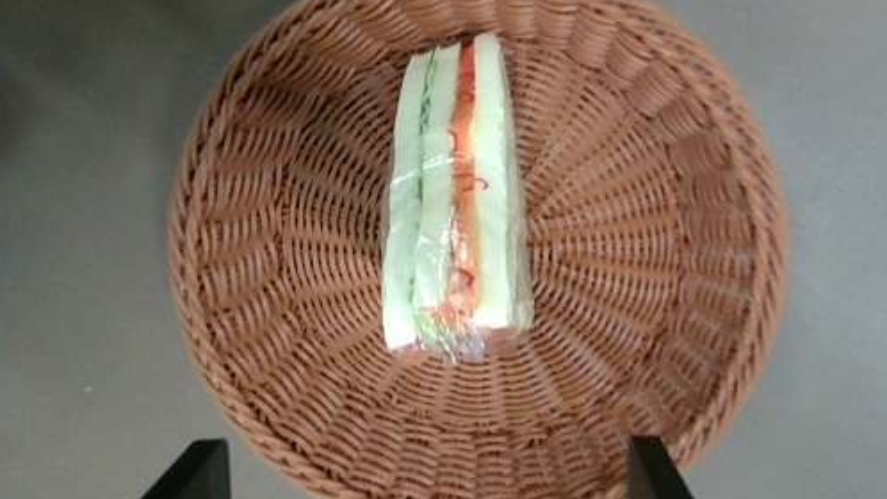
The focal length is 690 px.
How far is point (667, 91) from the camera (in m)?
0.332
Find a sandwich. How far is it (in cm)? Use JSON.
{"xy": [458, 204], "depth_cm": 27.5}
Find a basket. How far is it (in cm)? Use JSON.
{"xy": [663, 237], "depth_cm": 37.0}
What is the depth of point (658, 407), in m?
0.365
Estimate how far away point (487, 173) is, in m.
0.284
